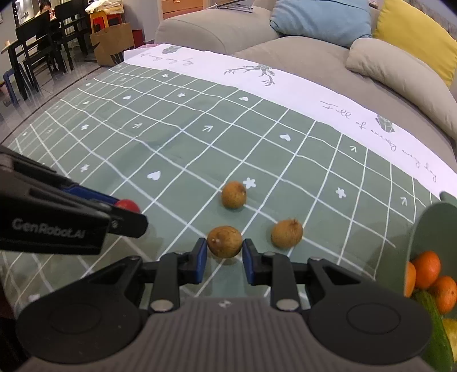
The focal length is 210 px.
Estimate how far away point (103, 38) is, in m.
1.21
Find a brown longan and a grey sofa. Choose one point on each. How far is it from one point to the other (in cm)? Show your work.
Brown longan: pixel (224, 241), depth ≈ 13.9 cm
Grey sofa: pixel (300, 60), depth ≈ 46.4 cm
Offset in the image plane ≈ 42.9 cm
Depth offset = 46.4 − 13.9 = 32.5 cm
Total distance = √(offset in the image plane² + depth offset²) = √(42.9² + 32.5²) = 53.8 cm
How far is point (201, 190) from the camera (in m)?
0.22
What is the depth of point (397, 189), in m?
0.23
